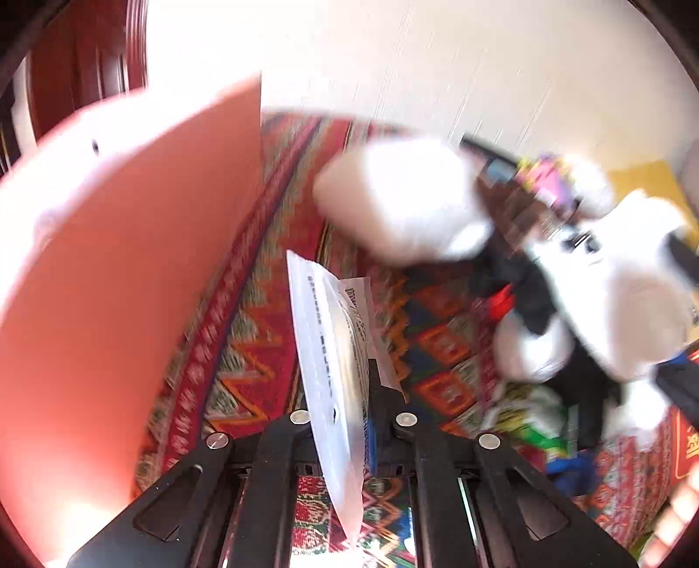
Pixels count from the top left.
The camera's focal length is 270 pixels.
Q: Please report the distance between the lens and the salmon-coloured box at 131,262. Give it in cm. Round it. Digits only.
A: 11
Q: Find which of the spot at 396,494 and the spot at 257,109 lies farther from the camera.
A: spot at 257,109
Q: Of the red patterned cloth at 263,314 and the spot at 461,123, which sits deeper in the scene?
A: spot at 461,123
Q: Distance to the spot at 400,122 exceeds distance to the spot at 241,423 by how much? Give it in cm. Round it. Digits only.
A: 39
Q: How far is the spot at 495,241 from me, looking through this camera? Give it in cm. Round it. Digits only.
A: 21
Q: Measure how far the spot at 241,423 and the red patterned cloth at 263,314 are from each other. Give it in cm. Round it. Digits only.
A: 9
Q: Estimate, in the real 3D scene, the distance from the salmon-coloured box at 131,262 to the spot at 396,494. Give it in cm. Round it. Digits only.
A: 22
